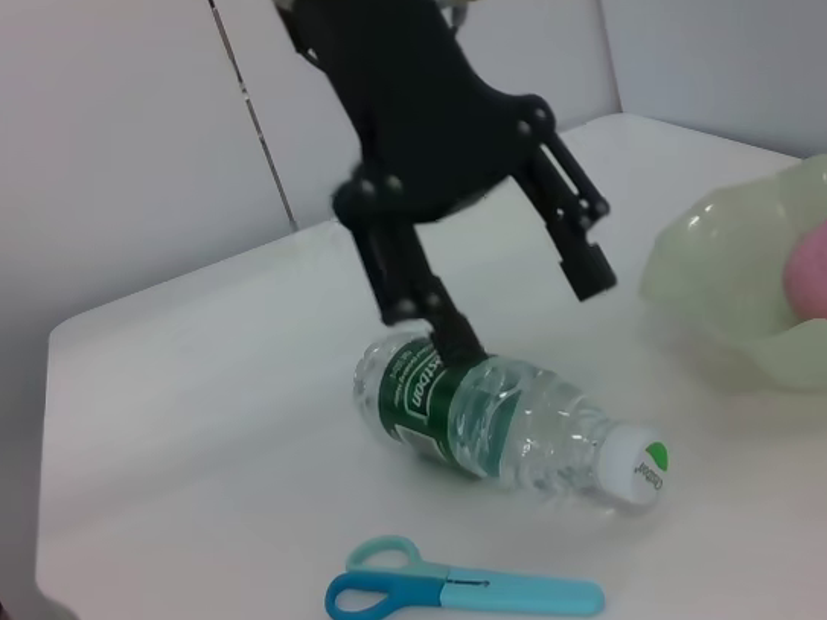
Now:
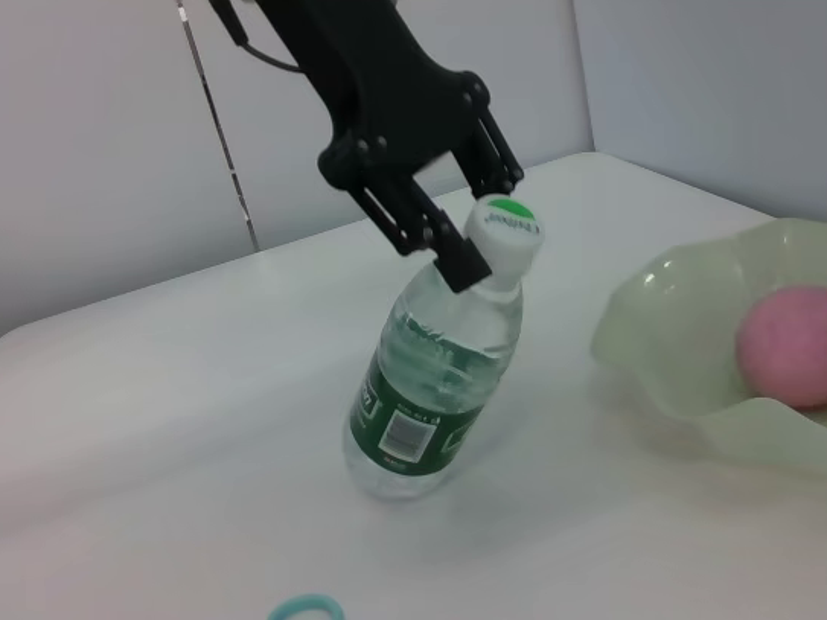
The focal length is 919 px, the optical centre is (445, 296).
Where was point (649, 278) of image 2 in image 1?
[694, 220]
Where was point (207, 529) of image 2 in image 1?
[278, 485]
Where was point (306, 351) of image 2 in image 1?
[355, 318]
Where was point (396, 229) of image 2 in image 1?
moved
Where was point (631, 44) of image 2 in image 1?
[654, 1]
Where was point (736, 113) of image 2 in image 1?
[765, 60]
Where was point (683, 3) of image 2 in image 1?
out of view
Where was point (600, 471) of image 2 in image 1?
[657, 407]
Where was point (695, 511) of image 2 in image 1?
[754, 437]
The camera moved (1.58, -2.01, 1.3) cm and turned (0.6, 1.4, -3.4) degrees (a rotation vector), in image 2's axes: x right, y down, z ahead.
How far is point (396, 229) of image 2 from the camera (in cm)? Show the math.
Match in image 1: it moved, so can't triangulate
Depth: about 38.5 cm
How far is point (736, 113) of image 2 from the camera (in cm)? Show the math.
Match in image 1: (765, 60)
Lens distortion: small
Corrected for the turn = (765, 60) rotated by (-0.6, -1.4, 3.4) degrees = (752, 91)
Shift in y = 91 - 113 = -22 px
Pixels from centre = 91 - 296 = -205 px
Depth = (focal length * move down - pixels from centre * move ahead) / shift = (919 * (-2.01) - (-205) * 1.3) / (-22) = (-1847.19 - (-266.5)) / (-22) = -1580.69 / (-22) = 71.8 cm
